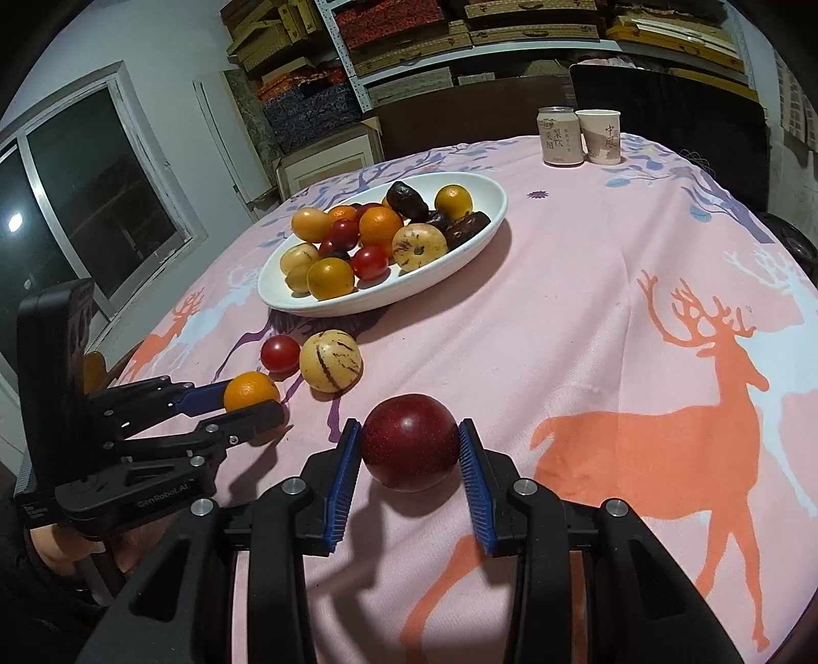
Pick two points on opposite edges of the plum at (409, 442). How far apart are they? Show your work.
Physical span ≈ 3.7 cm
Edge pixels: (405, 394), (415, 492)
Apparent span = √((415 - 405)² + (492 - 394)²) = 99 px
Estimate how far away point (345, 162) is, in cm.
127.3
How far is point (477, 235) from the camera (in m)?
0.203
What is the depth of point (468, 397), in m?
0.161
